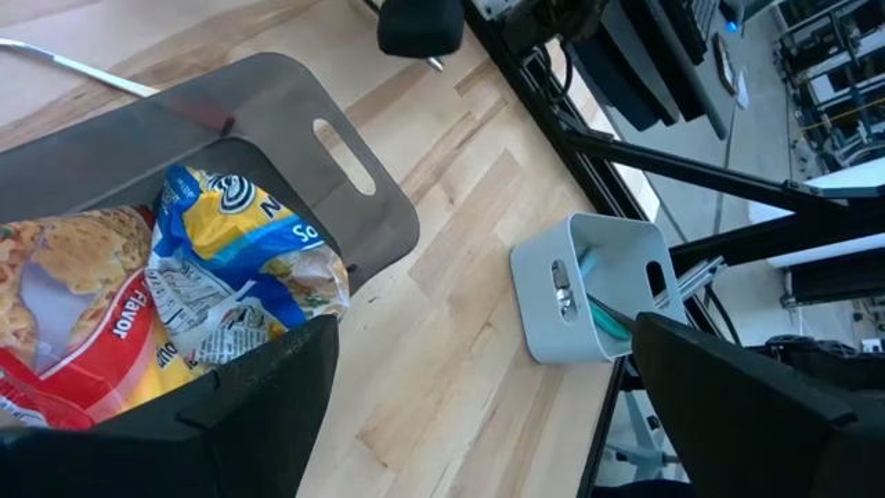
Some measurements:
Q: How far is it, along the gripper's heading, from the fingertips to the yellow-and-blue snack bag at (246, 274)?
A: 7.7 cm.
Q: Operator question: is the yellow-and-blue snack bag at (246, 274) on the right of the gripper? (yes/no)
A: No.
